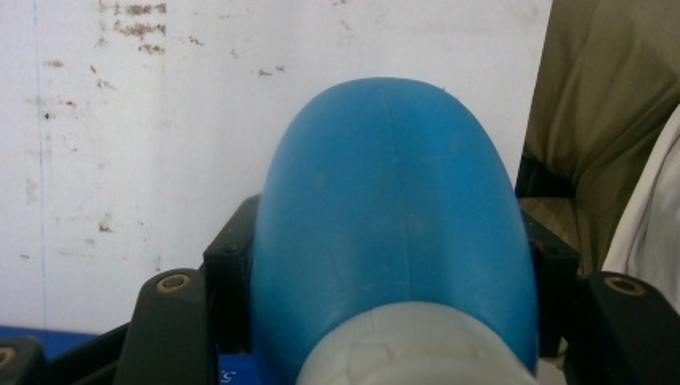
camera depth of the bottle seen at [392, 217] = 0.070 meters
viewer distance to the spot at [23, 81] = 0.207 meters
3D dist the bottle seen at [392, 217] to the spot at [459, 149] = 0.025 meters
